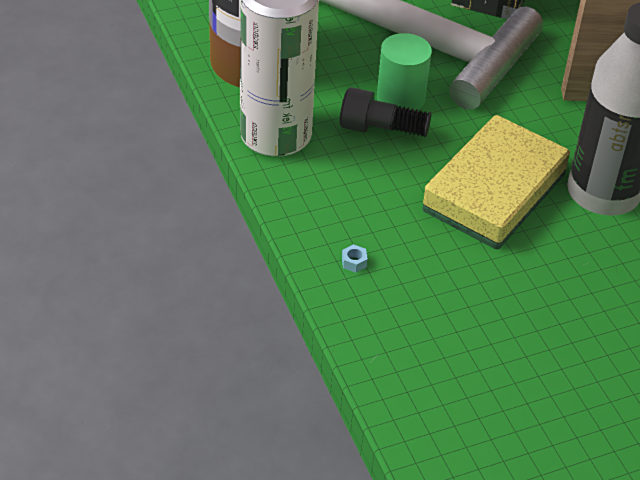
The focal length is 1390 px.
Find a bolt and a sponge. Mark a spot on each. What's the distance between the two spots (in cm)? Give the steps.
Bolt: pixel (380, 114), depth ~ 101.9 cm
Sponge: pixel (495, 181), depth ~ 97.1 cm
Offset across the image ~ 9.4 cm
Depth offset = 101.9 - 97.1 = 4.8 cm
Straight-line distance = sqrt(offset across the image**2 + depth offset**2) = sqrt(9.4**2 + 4.8**2) = 10.6 cm
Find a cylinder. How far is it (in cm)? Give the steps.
Position in the image: (404, 70)
Edge pixels: (399, 105), (408, 34)
Size in the image = sqrt((408 - 399)**2 + (105 - 34)**2) = 72 px
Physical size ~ 5.3 cm
Depth = focal length * physical size / size in the image = 1390 * 5.3 / 72 = 102.3 cm
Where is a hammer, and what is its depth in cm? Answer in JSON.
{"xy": [456, 41], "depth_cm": 108.4}
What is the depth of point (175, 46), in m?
1.10
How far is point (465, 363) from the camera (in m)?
0.89
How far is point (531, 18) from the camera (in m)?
1.10
